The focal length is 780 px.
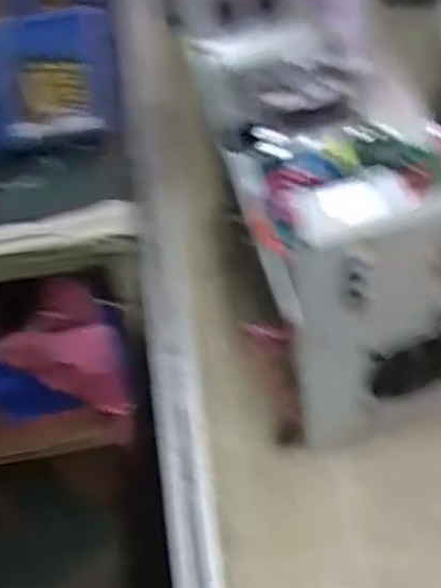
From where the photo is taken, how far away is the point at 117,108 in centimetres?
106.3

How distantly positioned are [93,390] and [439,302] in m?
0.61

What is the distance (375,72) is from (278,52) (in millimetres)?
118

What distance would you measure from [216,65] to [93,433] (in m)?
0.59

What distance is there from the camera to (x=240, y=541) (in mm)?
680

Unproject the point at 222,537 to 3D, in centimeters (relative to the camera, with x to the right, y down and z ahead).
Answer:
(0.1, 22.2, 68.4)

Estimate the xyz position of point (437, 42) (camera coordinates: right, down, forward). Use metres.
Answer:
(0.224, -0.252, 0.831)

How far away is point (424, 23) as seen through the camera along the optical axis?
2.702ft

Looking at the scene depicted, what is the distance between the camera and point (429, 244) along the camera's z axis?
1.725 ft

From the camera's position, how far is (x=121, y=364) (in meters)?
1.02

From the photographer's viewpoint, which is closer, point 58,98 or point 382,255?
point 382,255

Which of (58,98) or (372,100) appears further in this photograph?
(58,98)

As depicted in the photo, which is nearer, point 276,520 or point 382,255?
point 382,255

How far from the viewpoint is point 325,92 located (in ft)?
2.44

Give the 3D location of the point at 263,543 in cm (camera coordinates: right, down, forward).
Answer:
(3.8, 22.6, 67.7)

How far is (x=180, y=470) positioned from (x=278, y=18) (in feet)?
1.45

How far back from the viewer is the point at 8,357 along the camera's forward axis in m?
1.05

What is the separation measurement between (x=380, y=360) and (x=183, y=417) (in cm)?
24.6

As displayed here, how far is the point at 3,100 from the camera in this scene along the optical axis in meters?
1.05

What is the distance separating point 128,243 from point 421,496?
428mm

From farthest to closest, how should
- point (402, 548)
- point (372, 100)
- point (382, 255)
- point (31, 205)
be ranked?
point (31, 205) → point (372, 100) → point (402, 548) → point (382, 255)

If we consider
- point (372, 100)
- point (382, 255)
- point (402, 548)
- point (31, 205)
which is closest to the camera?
point (382, 255)

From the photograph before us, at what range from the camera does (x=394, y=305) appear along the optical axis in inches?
22.33
